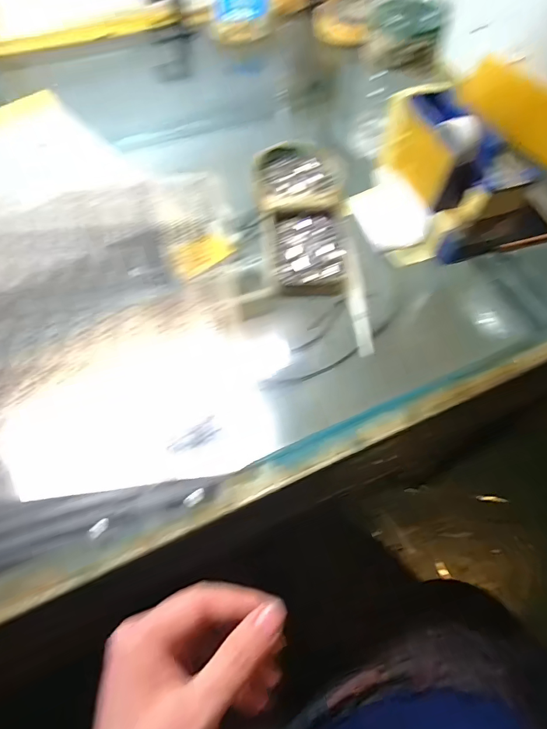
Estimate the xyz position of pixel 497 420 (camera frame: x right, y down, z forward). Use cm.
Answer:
(57.2, 14.4, 105.5)

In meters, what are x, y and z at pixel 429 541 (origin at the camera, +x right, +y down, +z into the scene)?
(0.373, 0.423, 0.989)

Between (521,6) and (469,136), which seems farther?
(521,6)

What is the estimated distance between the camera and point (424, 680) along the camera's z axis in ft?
1.165

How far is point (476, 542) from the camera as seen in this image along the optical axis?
98.4cm

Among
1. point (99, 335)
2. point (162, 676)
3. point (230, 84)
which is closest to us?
point (162, 676)

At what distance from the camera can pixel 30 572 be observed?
0.233m

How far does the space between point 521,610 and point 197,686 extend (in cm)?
103.2

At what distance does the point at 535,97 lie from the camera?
16.98 inches

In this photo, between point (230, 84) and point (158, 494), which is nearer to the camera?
point (158, 494)

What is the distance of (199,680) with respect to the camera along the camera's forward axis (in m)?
0.194

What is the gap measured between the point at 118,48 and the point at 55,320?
467 mm

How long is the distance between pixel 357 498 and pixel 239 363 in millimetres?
835

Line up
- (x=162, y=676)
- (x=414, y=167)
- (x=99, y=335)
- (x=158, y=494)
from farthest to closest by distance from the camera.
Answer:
1. (x=414, y=167)
2. (x=99, y=335)
3. (x=158, y=494)
4. (x=162, y=676)

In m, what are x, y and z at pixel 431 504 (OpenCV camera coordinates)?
(0.388, 0.344, 1.014)

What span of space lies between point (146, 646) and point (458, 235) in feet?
1.119

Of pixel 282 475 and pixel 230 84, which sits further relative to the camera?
pixel 230 84

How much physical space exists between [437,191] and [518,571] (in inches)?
39.27

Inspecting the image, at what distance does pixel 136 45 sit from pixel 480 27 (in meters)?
0.429

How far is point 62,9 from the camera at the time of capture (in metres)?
0.536

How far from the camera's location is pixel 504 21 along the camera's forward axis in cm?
43.3

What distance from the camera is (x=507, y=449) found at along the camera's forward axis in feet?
3.473

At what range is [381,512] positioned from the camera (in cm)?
102.8
